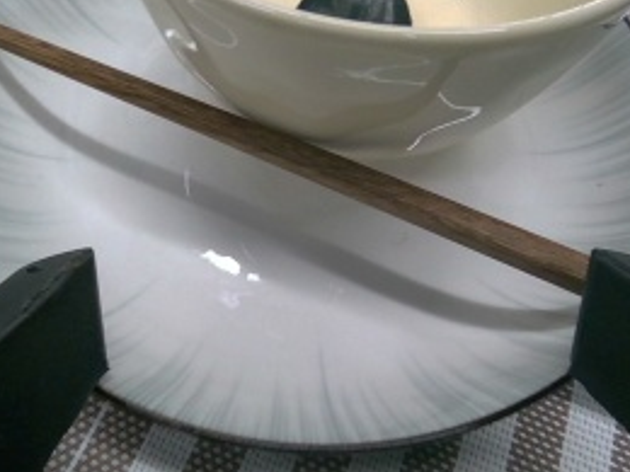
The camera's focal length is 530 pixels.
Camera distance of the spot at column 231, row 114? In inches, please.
5 in
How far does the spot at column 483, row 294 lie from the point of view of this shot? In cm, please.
13 cm
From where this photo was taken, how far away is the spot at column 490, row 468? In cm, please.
12 cm
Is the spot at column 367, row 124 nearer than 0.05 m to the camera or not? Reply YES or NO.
NO
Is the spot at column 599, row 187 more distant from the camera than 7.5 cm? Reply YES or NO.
YES
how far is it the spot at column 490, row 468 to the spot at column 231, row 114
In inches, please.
4 in
